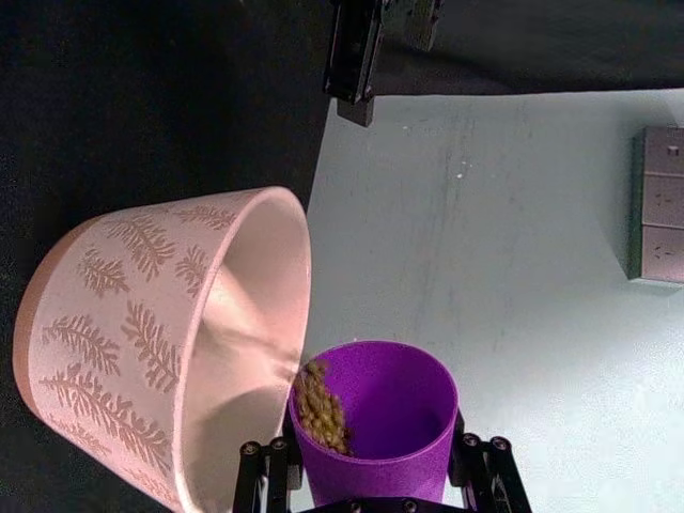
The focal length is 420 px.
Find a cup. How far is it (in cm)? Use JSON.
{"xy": [398, 394], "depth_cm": 16.1}
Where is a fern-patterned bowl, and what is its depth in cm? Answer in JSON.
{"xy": [160, 328], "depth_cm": 12.2}
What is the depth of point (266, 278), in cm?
23.2
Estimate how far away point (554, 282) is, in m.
0.72
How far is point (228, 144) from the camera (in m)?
0.29
